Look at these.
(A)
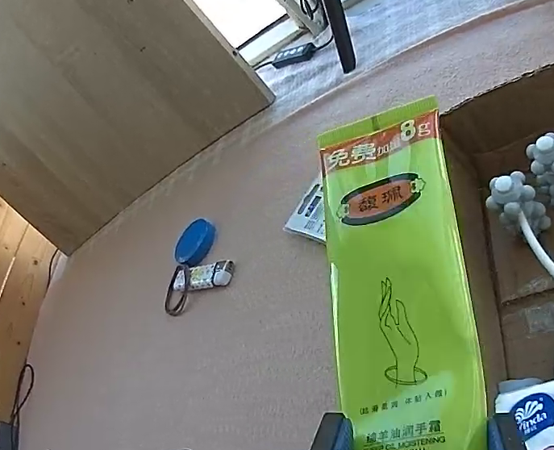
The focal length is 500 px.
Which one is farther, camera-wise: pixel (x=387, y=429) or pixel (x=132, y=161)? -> pixel (x=132, y=161)
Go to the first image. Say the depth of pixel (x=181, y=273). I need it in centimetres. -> 48.5 cm
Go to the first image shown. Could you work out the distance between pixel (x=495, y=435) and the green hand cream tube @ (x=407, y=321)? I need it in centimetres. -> 4.0 cm
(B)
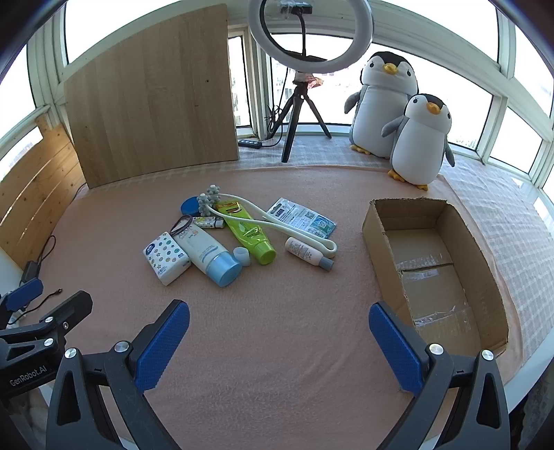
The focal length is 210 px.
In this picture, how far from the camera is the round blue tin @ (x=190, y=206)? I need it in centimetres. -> 37.0 cm
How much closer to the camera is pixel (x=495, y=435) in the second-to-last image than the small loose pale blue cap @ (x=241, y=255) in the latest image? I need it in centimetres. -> 18.7 cm
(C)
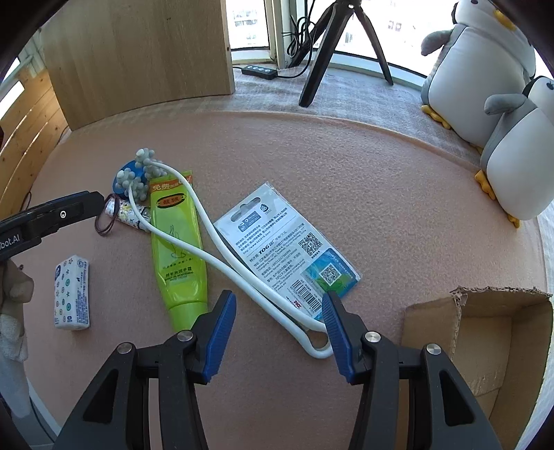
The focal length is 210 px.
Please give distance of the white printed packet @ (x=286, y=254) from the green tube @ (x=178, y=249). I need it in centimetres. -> 8.3 cm
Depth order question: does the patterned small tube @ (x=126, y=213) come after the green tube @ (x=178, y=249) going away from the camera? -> yes
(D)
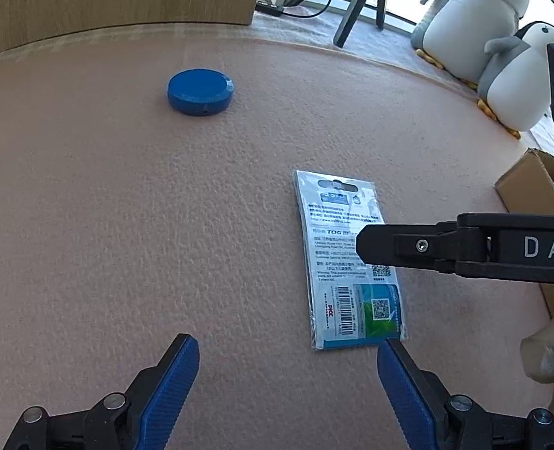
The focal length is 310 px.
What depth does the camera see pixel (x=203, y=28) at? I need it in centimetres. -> 29.7 cm
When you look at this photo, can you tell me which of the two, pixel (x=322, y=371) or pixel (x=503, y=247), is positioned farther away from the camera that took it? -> pixel (x=322, y=371)
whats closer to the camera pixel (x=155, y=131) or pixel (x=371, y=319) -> pixel (x=371, y=319)
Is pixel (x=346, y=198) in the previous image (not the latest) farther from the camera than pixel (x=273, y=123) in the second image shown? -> no
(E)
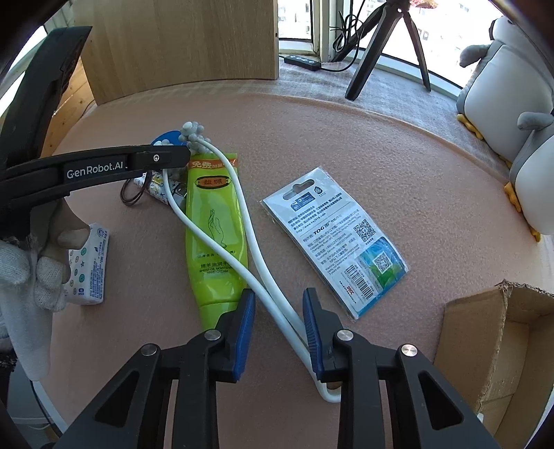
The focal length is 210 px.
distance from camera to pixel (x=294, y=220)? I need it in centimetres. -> 14.9 cm
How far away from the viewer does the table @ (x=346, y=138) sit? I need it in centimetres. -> 18.7 cm
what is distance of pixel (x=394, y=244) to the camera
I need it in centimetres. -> 14.4 cm
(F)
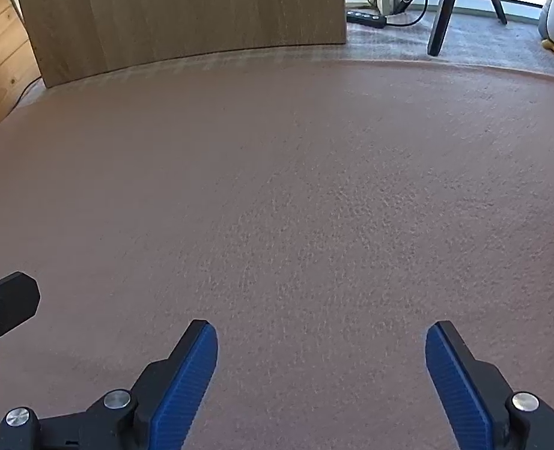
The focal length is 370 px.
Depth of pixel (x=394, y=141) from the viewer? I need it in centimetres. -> 31.3 cm
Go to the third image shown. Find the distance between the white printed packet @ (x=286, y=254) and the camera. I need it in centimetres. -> 15.2 cm
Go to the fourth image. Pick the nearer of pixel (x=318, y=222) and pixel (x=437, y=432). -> pixel (x=437, y=432)
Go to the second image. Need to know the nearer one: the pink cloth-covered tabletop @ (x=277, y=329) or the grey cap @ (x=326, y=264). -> the pink cloth-covered tabletop
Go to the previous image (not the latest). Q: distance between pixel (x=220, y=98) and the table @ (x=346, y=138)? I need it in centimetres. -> 18.3 cm
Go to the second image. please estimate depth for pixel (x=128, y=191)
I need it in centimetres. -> 45.6 cm
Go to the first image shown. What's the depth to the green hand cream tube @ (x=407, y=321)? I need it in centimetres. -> 12.6 cm
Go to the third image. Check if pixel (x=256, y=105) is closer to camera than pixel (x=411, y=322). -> no
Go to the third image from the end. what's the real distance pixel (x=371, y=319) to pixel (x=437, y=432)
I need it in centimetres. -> 9.9 cm
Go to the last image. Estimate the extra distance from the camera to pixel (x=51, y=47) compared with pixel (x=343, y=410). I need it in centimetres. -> 32.0 cm
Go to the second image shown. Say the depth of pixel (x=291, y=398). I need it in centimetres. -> 18.7 cm
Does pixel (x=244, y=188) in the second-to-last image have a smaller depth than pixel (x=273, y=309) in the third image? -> no
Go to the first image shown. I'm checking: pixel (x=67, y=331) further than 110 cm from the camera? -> no
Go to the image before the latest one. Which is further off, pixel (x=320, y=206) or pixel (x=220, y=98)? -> pixel (x=220, y=98)
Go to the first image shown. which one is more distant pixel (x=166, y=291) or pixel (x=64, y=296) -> pixel (x=64, y=296)
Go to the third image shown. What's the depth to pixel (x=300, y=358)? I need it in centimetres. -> 13.1 cm
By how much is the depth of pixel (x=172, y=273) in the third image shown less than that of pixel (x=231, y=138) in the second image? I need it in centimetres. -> 31.1 cm
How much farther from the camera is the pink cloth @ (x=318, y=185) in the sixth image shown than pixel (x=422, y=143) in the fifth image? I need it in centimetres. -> 11.7 cm
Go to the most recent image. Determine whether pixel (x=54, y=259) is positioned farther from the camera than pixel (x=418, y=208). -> yes
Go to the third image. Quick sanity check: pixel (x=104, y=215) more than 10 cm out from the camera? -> yes
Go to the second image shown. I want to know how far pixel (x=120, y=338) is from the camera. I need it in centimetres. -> 22.4 cm
